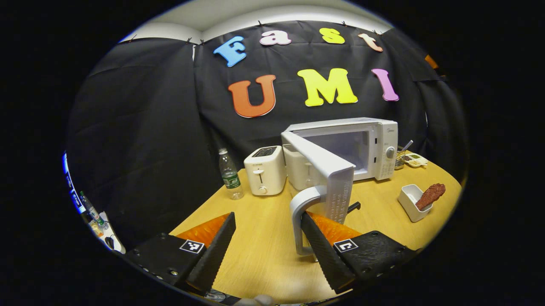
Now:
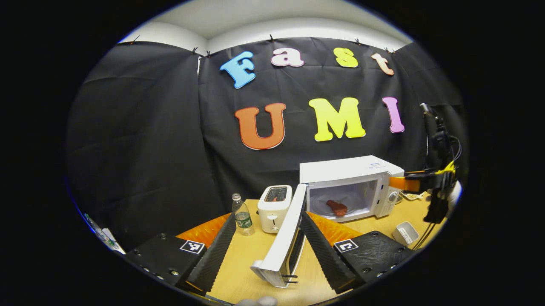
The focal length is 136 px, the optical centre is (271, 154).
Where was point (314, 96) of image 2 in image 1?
[303, 68]
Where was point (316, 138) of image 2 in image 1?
[307, 104]
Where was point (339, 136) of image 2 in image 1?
[330, 101]
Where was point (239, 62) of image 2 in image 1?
[231, 45]
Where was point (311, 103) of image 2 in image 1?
[299, 73]
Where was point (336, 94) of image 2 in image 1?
[324, 65]
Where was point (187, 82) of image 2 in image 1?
[183, 65]
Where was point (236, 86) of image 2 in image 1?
[229, 64]
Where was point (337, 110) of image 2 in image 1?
[326, 79]
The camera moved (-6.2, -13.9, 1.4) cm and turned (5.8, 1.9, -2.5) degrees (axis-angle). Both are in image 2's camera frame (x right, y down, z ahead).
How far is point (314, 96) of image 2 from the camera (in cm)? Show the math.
Same point in image 1: (303, 68)
Lens distortion: too large to triangulate
Estimated depth: about 72.6 cm
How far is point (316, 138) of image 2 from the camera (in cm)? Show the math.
Same point in image 1: (307, 104)
Lens distortion: too large to triangulate
Estimated depth: about 76.0 cm
